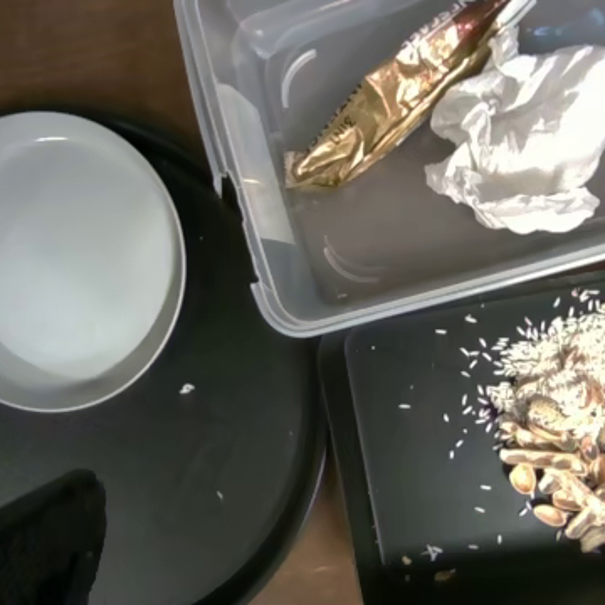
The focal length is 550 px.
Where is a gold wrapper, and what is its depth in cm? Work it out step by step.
Pixel: (441, 57)
Edges: (375, 69), (422, 121)
Span in the image = √((422 - 375)² + (121 - 69)²) = 70 px
Physical span ≈ 3.9 cm
Depth = focal length × physical span / span in the image = 550 × 3.9 / 70 = 30.6 cm
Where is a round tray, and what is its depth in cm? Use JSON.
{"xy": [202, 456], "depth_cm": 35.4}
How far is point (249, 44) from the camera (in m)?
0.33
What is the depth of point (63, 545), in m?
0.08
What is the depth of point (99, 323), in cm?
35.5
